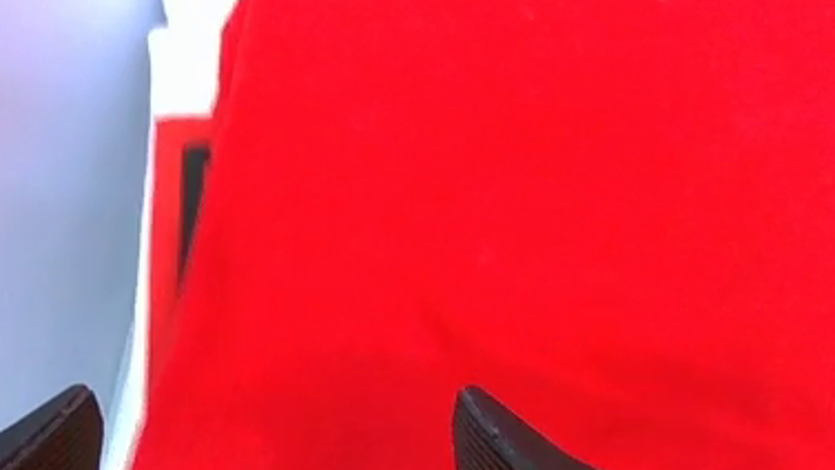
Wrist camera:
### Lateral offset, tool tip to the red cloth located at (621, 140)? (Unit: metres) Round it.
right by 0.09 m

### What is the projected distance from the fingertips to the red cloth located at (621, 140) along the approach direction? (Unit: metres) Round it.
0.10 m

